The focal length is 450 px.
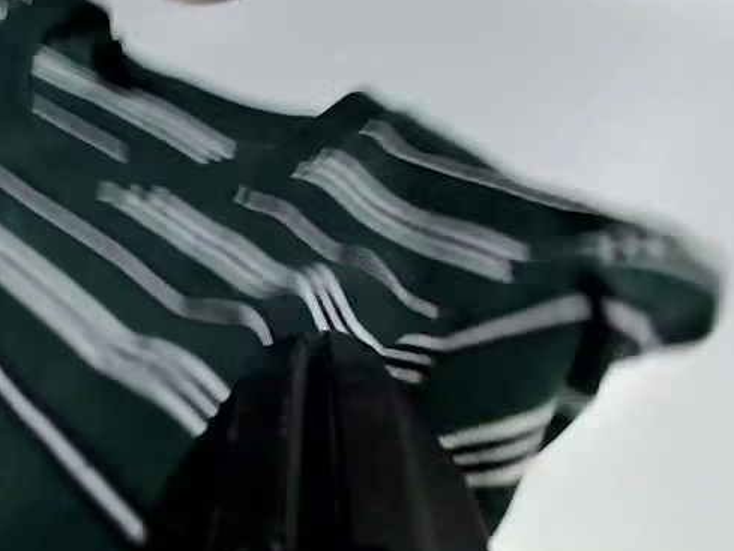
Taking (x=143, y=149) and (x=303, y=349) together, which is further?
(x=143, y=149)

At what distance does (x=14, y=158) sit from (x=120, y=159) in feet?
0.166

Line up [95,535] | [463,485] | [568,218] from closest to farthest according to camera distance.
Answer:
[463,485], [95,535], [568,218]

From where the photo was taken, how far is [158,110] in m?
0.215

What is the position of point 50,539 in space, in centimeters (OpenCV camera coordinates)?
(-9.1, 7.6, 12.2)

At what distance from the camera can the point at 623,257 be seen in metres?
0.163

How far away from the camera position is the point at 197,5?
0.970 feet

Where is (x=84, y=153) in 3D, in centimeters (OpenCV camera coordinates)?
(-12.6, -5.4, 19.7)

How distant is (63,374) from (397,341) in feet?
0.374

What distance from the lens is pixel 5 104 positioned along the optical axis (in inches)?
8.43

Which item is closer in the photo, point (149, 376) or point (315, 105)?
point (149, 376)

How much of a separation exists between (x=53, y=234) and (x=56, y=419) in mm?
75

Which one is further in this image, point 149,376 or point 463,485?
point 149,376

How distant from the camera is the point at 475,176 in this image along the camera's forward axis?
0.605 feet

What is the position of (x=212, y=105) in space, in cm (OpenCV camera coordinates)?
(-7.4, -8.1, 21.5)

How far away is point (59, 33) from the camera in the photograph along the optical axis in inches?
9.25

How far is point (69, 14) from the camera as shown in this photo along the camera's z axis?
0.242m

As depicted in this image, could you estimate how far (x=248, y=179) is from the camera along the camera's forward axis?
18.5cm

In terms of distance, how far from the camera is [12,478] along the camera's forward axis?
131 millimetres

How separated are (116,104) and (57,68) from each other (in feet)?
0.149

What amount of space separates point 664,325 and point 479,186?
0.255ft

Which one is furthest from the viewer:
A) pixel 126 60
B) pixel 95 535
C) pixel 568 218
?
pixel 126 60
